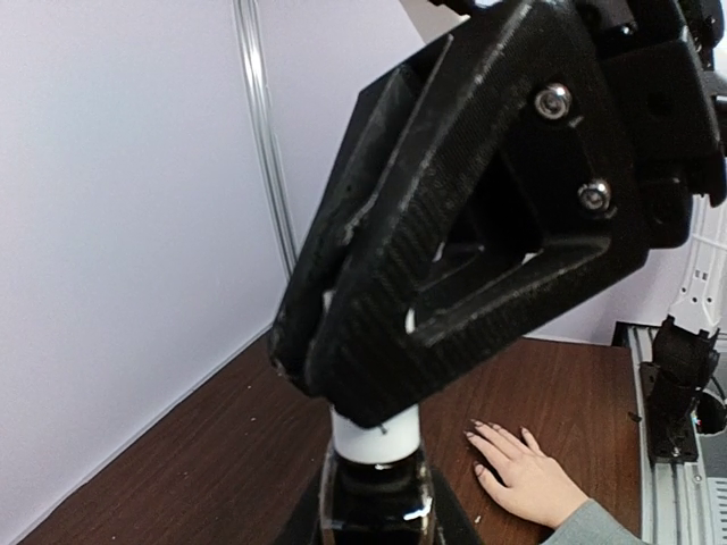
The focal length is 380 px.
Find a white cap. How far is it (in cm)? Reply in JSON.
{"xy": [387, 443], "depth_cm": 6.2}
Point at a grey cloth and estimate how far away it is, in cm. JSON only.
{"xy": [588, 527], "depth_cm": 26.6}
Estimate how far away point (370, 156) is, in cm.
7.7
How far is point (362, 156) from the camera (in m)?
0.076
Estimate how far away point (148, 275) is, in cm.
57.4
